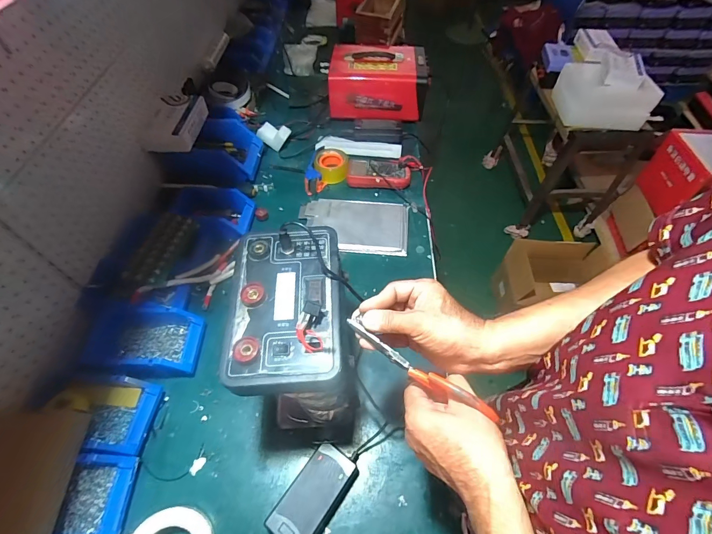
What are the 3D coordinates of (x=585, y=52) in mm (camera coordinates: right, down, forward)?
(1000, -932, 1512)

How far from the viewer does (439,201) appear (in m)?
1.99

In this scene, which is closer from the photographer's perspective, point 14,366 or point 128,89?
point 14,366

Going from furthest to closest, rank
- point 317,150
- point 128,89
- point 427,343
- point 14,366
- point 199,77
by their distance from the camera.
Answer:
point 199,77 → point 317,150 → point 128,89 → point 14,366 → point 427,343

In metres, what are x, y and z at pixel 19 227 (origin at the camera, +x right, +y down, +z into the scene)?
(-0.543, -0.064, 0.560)

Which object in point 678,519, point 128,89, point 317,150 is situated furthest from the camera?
point 317,150

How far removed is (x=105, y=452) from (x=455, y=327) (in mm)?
583

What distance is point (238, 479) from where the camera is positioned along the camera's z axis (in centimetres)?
58.8

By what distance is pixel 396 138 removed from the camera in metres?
1.08

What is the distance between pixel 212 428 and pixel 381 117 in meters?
0.98

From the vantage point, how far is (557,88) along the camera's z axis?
1.44 m

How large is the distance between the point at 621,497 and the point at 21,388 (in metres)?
0.80

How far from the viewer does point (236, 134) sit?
1.00 meters

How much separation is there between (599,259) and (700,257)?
1647 mm

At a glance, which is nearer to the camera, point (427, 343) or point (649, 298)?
point (649, 298)

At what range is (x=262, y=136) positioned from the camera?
40.95 inches

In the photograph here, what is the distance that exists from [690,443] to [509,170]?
226.9cm

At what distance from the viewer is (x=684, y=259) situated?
0.695 feet

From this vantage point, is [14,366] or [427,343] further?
[14,366]

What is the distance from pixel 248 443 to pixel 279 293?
339 millimetres

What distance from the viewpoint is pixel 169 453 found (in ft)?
1.99

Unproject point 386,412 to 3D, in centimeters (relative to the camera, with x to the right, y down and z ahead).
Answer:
(5.8, 27.3, 65.4)

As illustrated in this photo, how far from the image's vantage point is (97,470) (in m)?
0.56
